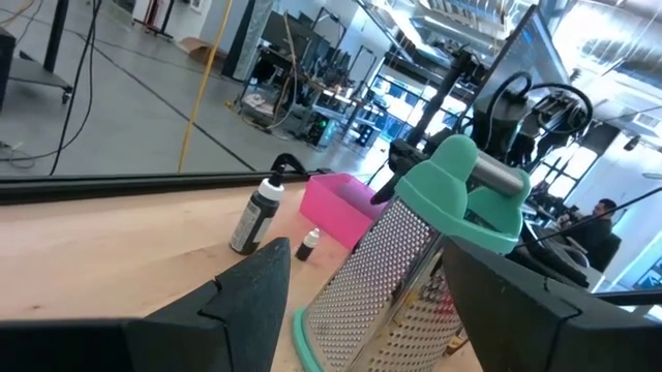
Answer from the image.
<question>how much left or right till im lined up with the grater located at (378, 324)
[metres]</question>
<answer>Should be 0.026 m to the right.</answer>
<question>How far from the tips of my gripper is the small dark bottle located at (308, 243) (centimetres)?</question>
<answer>Looks like 36.1 cm.</answer>
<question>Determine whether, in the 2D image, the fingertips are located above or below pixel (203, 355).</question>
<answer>The fingertips appear above pixel (203, 355) in the 2D image.</answer>
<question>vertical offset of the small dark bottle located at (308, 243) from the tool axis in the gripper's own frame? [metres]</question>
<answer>Move 0.172 m down.</answer>
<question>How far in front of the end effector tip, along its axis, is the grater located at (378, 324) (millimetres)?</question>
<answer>Approximately 123 mm.</answer>
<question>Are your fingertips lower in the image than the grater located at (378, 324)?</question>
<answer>No.</answer>
